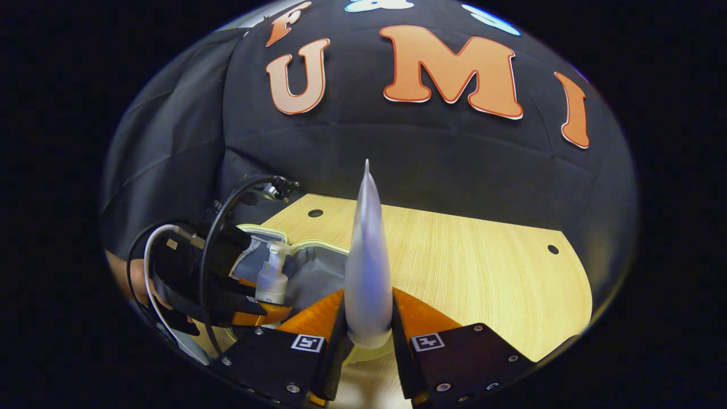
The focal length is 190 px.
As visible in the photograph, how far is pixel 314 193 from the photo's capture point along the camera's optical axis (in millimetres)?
679

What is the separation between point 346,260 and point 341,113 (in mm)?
425

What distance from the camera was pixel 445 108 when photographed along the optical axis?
1.131 feet

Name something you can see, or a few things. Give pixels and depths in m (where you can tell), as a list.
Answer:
- white squeeze tube [368, 267]: 0.098 m
- suitcase [318, 272]: 0.333 m
- black cable [213, 227]
- table [483, 272]: 0.346 m

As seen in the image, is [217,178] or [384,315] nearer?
[384,315]

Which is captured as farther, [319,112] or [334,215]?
[334,215]

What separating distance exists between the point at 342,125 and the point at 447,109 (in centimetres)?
28.7

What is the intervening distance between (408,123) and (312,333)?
48.1cm

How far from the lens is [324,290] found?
0.982ft

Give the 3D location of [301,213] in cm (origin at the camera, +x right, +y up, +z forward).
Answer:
(-21.7, -1.3, 59.1)

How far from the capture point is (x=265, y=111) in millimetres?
487

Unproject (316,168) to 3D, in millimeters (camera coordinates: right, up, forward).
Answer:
(-170, 160, 591)

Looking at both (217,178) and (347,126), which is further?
(217,178)

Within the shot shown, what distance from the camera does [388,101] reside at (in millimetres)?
380

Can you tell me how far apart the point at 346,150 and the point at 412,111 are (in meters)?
0.23

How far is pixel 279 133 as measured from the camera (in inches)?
20.85

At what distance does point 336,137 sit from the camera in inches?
19.40

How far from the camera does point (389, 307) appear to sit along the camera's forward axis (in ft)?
0.33
